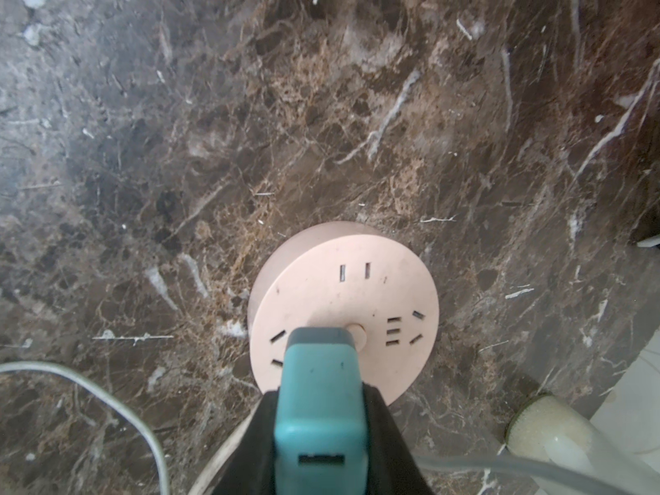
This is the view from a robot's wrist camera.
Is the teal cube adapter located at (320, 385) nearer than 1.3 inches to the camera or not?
nope
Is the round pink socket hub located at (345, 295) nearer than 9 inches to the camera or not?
yep
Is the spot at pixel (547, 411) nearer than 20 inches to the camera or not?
yep
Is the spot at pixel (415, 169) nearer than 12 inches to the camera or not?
yep
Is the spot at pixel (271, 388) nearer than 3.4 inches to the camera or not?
nope
